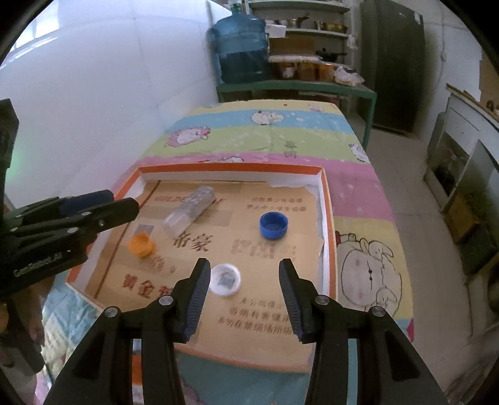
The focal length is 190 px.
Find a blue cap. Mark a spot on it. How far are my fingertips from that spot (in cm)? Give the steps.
Where the fingertips would meet: pixel (246, 266), depth: about 12.9 cm
Blue cap: pixel (273, 224), depth: about 21.2 cm
Forward = object depth - fingertip depth = 21.2 - 12.9 = 8.3 cm
Right of the fingertips: about 3.0 cm
Down from the fingertips: about -2.5 cm
Straight-line distance = sqrt(forward^2 + right^2 + down^2) = sqrt(8.3^2 + 3.0^2 + (-2.5)^2) = 9.2 cm
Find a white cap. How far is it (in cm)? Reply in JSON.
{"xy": [226, 276], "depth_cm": 17.4}
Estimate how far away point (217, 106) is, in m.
0.58
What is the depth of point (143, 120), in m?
0.41
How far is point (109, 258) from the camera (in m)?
0.21
